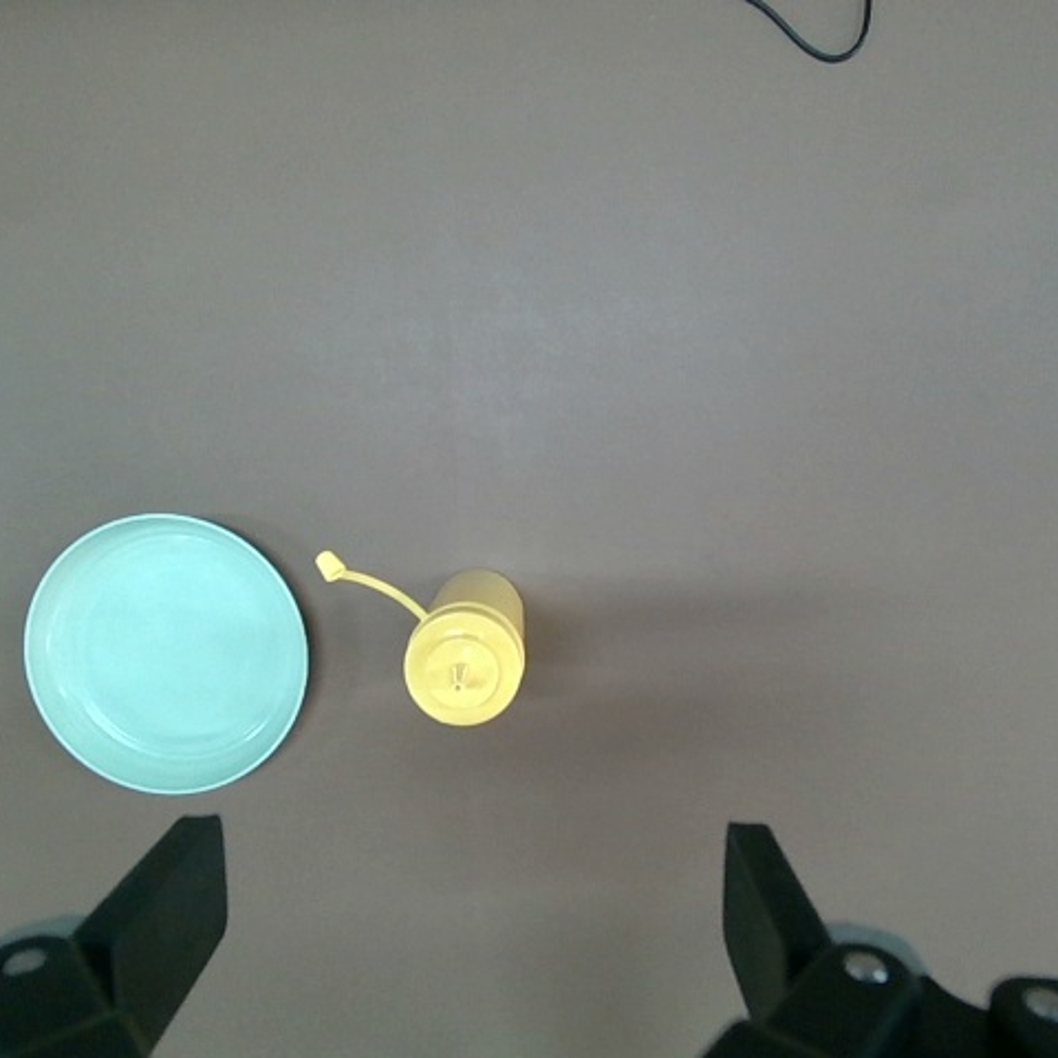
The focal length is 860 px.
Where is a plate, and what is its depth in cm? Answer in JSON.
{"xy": [164, 629], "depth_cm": 60.3}
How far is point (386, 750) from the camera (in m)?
0.617
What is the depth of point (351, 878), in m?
0.627
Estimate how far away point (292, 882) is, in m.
0.628
